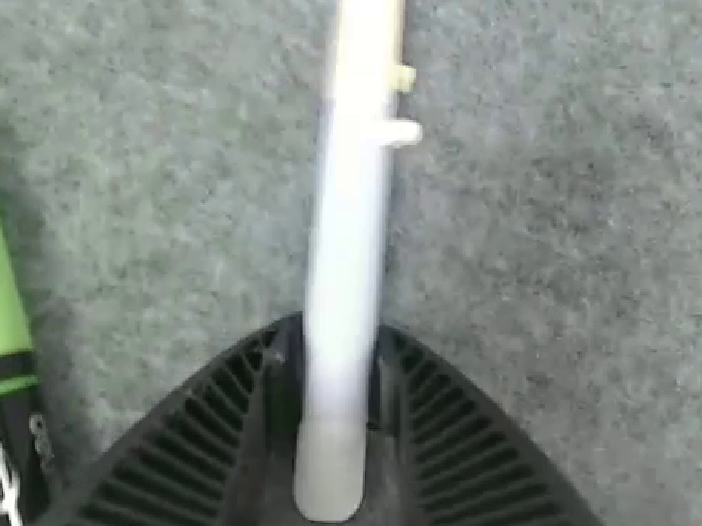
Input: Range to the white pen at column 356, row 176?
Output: It's about 13.4 cm away.
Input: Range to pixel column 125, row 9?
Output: It's about 13.5 cm away.
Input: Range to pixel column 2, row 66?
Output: It's about 12.8 cm away.
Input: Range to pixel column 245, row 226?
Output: It's about 13.4 cm away.
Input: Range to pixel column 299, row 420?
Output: It's about 12.8 cm away.
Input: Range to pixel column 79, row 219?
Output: It's about 12.8 cm away.
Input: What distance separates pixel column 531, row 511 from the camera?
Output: Its depth is about 8.8 cm.
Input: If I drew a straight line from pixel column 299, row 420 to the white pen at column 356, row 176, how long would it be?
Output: Around 4.7 cm, point to point.
